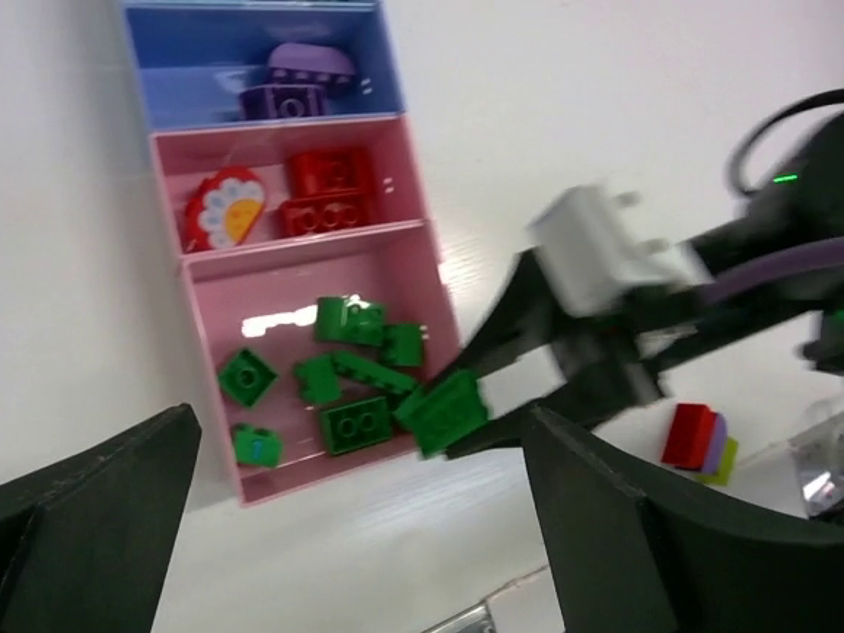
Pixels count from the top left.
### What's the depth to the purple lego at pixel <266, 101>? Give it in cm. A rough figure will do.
38 cm.

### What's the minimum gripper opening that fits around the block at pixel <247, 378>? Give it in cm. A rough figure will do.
3 cm.

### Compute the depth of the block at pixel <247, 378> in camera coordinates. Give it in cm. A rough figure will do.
39 cm.

